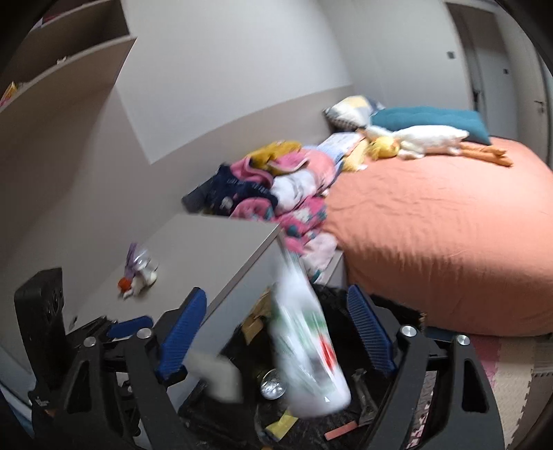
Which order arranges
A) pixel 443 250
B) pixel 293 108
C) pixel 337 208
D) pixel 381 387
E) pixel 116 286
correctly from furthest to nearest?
pixel 293 108 → pixel 337 208 → pixel 443 250 → pixel 116 286 → pixel 381 387

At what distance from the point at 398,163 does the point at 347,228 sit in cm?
64.3

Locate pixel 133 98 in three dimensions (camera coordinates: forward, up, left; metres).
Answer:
(0.511, 0.478, 0.511)

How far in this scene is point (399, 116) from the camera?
4.283 ft

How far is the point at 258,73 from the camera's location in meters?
0.949

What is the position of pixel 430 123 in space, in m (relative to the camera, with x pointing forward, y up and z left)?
(1.094, 0.799, -1.118)

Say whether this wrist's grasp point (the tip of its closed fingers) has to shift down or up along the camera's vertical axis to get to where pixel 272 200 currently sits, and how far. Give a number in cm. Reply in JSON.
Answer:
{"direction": "up", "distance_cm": 14.6}

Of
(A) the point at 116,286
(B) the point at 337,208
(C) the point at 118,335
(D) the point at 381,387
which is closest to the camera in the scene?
(C) the point at 118,335

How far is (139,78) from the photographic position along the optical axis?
19.61 inches

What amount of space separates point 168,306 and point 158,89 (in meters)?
0.759

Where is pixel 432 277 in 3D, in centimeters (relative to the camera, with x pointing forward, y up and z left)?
(57.6, -15.1, -53.3)

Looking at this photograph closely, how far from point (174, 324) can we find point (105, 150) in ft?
2.386

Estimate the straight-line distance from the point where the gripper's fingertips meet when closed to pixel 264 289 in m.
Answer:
0.320

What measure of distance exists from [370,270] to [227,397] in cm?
62.9

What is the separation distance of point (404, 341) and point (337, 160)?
1231 millimetres

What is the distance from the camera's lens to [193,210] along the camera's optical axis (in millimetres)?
793

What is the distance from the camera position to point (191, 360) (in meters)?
0.299

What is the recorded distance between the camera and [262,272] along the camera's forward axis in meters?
0.424

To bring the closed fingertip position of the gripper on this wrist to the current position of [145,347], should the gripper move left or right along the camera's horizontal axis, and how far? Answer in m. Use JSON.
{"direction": "left", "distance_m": 0.051}

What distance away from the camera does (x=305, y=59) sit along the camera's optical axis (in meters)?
1.294

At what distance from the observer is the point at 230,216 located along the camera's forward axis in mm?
671

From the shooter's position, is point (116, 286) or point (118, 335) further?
point (116, 286)

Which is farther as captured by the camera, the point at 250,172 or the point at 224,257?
the point at 250,172

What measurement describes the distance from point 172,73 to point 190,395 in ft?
3.348

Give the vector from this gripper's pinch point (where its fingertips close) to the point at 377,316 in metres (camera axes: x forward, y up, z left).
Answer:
(-0.047, -0.001, -0.044)

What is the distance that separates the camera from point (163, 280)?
0.424 meters

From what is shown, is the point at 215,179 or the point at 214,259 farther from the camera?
the point at 215,179
